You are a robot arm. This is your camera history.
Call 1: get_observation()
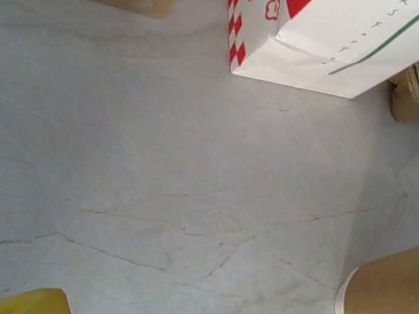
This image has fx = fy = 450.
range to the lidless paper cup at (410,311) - 0.23 m
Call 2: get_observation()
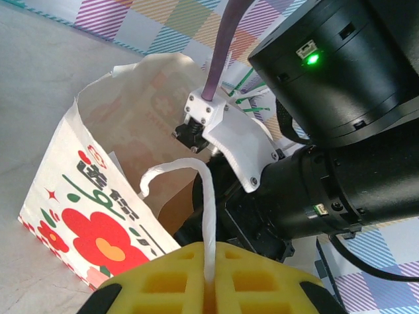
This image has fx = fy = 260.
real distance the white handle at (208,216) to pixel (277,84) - 0.07 m
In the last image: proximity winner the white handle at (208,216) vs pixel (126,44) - The white handle at (208,216)
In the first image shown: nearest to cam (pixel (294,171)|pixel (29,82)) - Pixel (29,82)
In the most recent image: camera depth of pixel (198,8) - 0.61 m
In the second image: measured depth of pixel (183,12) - 0.60 m
